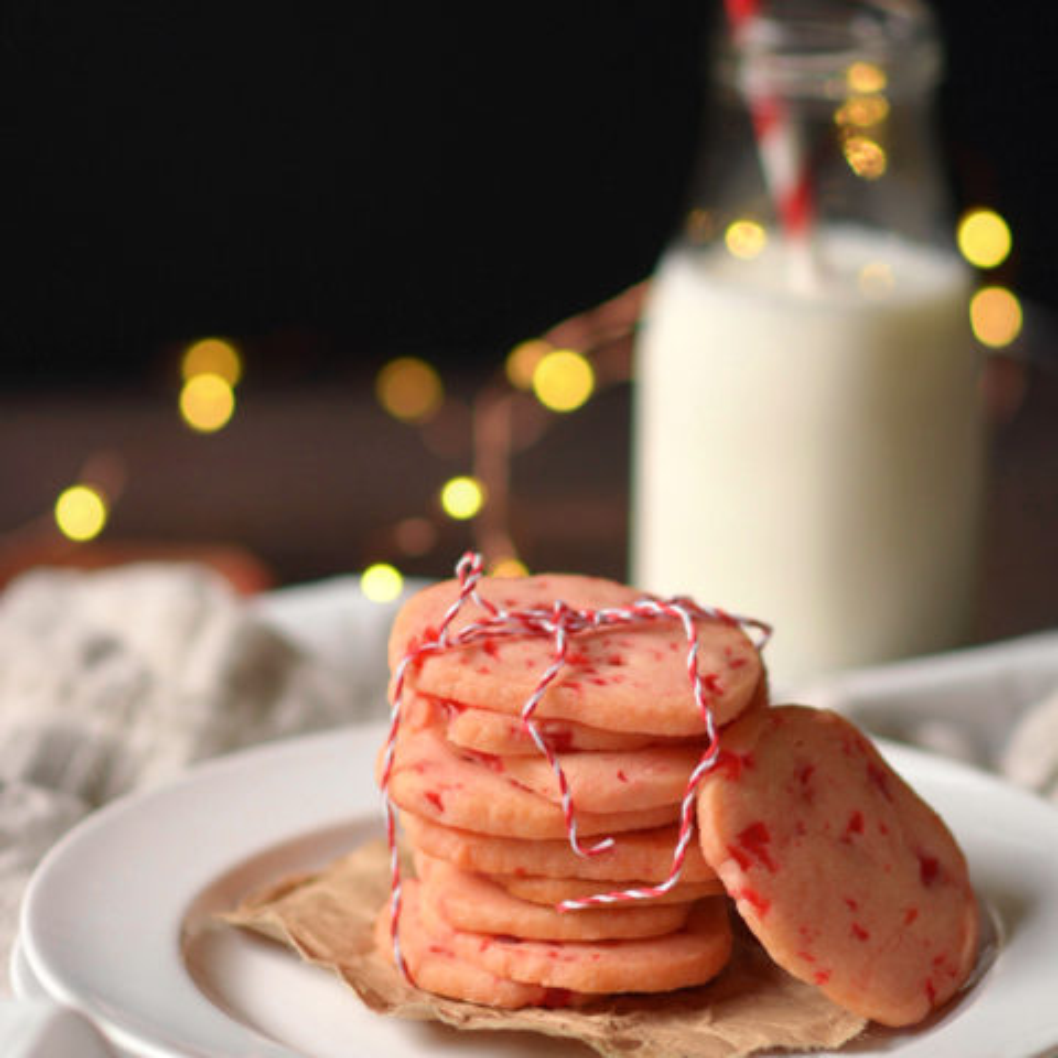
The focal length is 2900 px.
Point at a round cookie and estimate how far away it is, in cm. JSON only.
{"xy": [594, 657], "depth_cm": 48.4}
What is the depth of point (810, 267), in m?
0.722
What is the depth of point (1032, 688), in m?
0.668
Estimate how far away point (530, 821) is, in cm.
47.0
